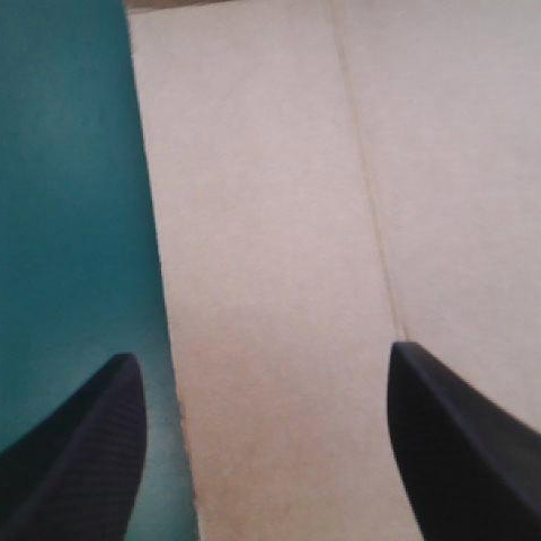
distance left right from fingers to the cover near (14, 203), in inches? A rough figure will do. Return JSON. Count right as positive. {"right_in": -5}
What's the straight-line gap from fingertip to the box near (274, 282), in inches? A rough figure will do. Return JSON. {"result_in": 6}
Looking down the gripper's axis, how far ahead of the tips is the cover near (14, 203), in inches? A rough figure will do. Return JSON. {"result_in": 7}
